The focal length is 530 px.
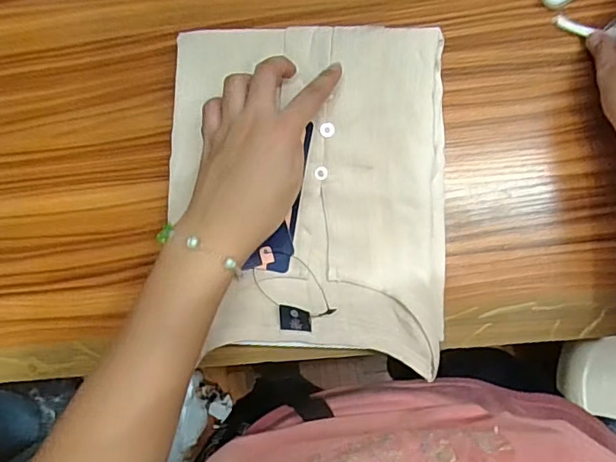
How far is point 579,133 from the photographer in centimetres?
43.2

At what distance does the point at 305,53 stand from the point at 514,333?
281mm

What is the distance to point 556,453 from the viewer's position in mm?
219

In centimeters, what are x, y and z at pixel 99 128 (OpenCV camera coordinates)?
(-18.4, -9.1, 46.6)

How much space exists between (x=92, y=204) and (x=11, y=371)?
0.16 m

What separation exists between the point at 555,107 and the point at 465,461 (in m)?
0.32

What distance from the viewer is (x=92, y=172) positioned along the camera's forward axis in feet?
1.53

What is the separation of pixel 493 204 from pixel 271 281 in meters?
0.19

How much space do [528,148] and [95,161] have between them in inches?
14.52

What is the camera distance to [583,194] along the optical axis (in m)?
0.44

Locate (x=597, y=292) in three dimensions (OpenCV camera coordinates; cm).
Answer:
(23.2, 5.0, 42.5)

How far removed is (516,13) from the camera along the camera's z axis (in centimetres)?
44.1

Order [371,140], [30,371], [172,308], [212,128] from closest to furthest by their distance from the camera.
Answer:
1. [172,308]
2. [212,128]
3. [371,140]
4. [30,371]

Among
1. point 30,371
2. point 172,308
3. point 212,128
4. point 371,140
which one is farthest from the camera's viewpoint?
point 30,371

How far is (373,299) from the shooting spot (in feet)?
1.36

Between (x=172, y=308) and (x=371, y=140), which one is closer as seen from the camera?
(x=172, y=308)

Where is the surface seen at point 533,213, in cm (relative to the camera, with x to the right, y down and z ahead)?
(18.4, -1.5, 43.2)

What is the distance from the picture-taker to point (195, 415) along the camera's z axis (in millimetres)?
1284

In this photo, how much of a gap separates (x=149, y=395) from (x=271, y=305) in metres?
0.14

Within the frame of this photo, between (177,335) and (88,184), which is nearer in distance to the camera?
(177,335)

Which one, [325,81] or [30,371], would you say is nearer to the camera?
[325,81]

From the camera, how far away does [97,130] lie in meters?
0.47

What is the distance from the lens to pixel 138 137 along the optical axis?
1.508ft
